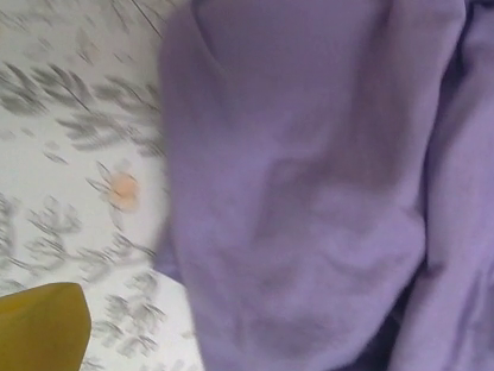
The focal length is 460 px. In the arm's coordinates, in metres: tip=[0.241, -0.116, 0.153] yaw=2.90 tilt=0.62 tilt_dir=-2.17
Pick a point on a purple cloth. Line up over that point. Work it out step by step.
Purple cloth: pixel (424, 125)
Spot straight below the gripper: (251, 240)
Gap right in the picture ≈ 0.075 m
Gap up in the picture ≈ 0.050 m
Picture right, in the arm's axes = (cos(yaw), sin(yaw)) = (cos(2.90), sin(2.90)) = (-0.971, 0.239)
Picture up, in the arm's axes = (-sin(yaw), cos(yaw)) = (-0.239, -0.971)
Move = gap right · picture right + gap up · picture up = 0.075 · (-0.971, 0.239) + 0.050 · (-0.239, -0.971) = (-0.085, -0.031) m
Goal = tip + move = (0.241, -0.116) + (-0.085, -0.031) = (0.156, -0.147) m
Length of the move = √((-0.085)² + (-0.031)²) = 0.090 m
Lined up already (within 0.02 m)? 0.090 ≥ 0.02, so no
